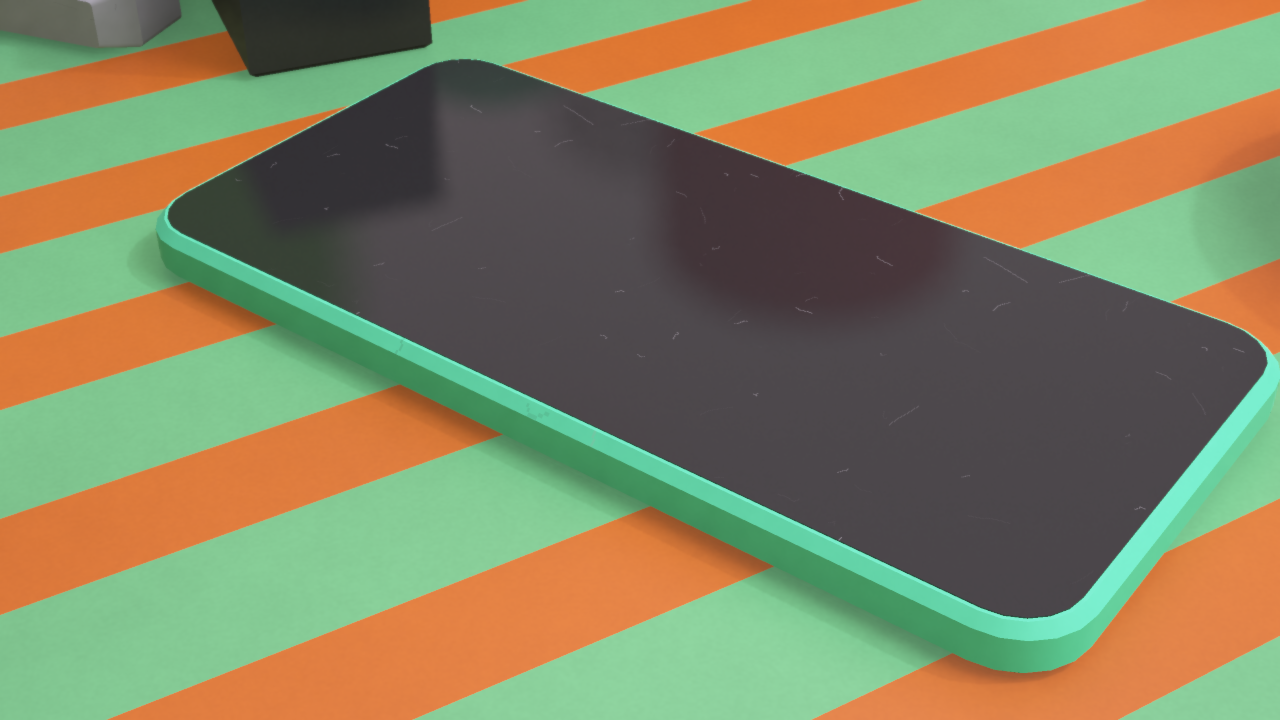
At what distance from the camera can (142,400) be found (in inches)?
9.73

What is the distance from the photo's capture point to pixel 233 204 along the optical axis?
27.4cm

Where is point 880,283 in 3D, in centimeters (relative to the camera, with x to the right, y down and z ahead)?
(3.4, -1.1, 25.6)

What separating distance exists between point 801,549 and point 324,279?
0.280 feet

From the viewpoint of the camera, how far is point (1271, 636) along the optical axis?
209 mm

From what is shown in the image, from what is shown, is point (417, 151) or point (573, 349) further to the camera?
point (417, 151)

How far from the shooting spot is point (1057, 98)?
0.320 metres

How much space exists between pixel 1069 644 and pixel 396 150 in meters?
0.139

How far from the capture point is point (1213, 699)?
20.1 centimetres

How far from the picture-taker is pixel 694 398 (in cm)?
23.4

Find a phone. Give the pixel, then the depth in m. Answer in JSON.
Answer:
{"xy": [748, 349], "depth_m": 0.243}

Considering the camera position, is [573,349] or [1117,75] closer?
[573,349]

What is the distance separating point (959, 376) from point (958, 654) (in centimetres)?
4.6

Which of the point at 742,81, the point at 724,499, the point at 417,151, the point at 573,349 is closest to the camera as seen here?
the point at 724,499

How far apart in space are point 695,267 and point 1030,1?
0.427 feet

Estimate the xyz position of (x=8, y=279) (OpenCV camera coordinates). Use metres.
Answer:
(-0.096, -0.012, 0.272)

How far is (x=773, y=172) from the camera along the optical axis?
282 mm

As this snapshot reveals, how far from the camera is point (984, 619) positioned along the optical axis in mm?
201
